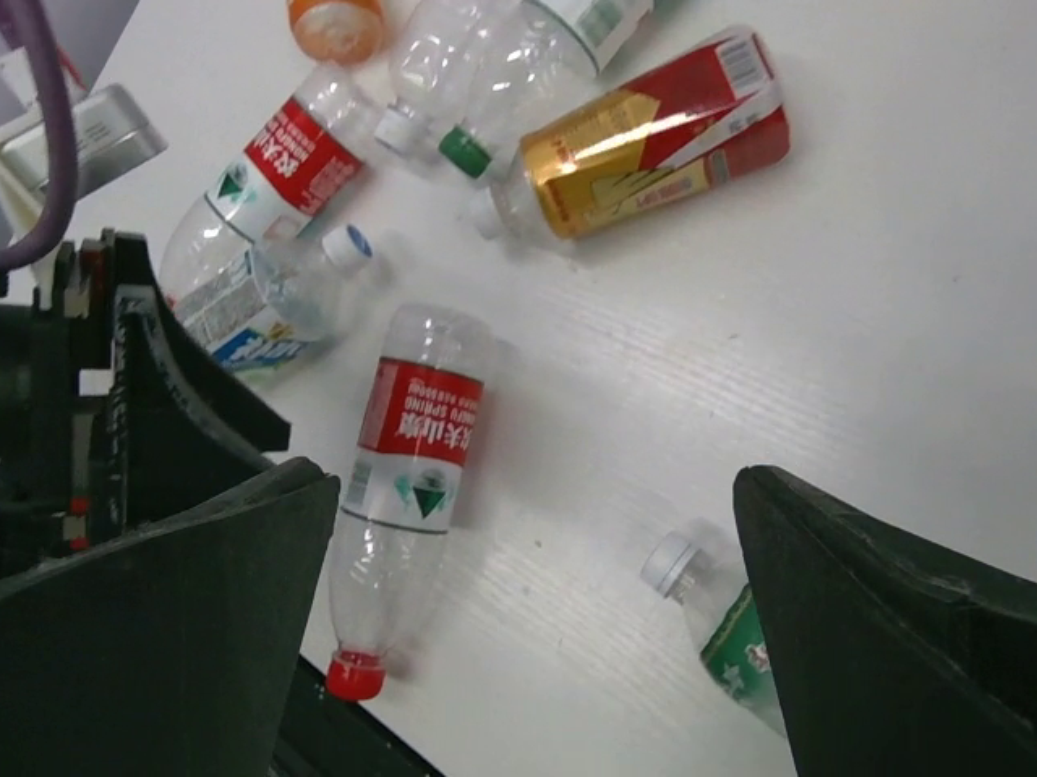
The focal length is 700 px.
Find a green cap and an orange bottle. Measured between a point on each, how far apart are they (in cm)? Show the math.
Green cap: pixel (460, 149), depth ≈ 43.3 cm
Orange bottle: pixel (328, 31), depth ≈ 48.2 cm
Gap in the image plane ≈ 14.0 cm
Depth gap = 48.2 − 43.3 = 4.9 cm
Distance = √(gap in the image plane² + depth gap²) = √(14.0² + 4.9²) = 14.8 cm
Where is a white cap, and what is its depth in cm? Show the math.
Location: (676, 551)
Opposite edges: (651, 585), (686, 536)
Size in the image = √((686 − 651)² + (585 − 536)²) = 60 px
Physical size ≈ 2.9 cm
Depth = focal length × physical size ÷ size in the image = 700 × 2.9 ÷ 60 = 33.8 cm
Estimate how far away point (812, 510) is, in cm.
11.1
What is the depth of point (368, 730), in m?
0.427
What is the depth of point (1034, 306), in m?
0.347
